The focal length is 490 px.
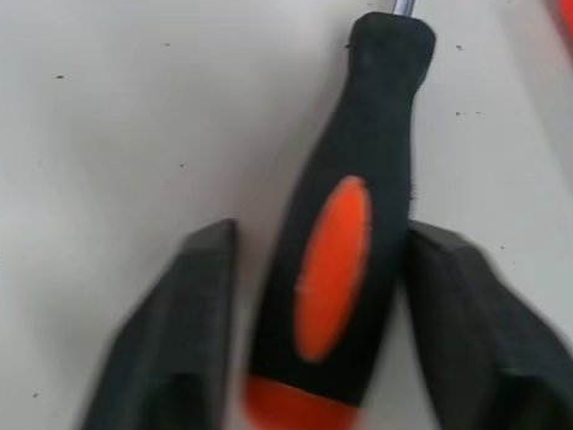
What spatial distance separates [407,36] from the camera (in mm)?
103

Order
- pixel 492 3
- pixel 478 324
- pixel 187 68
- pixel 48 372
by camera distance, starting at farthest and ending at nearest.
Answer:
1. pixel 492 3
2. pixel 187 68
3. pixel 48 372
4. pixel 478 324

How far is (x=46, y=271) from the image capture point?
0.096 m

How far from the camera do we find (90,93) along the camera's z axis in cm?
11.0

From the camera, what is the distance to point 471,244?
83mm

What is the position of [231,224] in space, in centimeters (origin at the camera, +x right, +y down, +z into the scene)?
(-1.1, 0.2, 9.6)

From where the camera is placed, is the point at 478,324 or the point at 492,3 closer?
the point at 478,324

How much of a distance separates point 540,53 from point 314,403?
0.369 feet

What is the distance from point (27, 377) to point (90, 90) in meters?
0.062

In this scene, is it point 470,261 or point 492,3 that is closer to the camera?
point 470,261

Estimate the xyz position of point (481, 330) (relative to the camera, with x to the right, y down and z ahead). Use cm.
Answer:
(2.7, 1.6, 6.8)

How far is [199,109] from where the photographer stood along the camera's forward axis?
0.364 ft

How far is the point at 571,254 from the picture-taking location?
11.5cm

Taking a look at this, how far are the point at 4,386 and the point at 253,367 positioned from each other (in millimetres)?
46

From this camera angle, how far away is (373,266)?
86 millimetres

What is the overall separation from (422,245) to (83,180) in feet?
0.231

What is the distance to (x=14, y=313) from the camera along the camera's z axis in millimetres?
93

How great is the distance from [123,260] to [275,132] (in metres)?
0.042

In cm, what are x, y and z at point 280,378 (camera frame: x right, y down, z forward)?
(-0.1, 2.8, 8.3)

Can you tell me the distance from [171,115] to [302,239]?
45 mm

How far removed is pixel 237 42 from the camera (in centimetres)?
11.7

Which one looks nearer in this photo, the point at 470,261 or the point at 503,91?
the point at 470,261

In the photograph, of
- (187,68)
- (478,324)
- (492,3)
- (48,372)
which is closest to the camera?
(478,324)
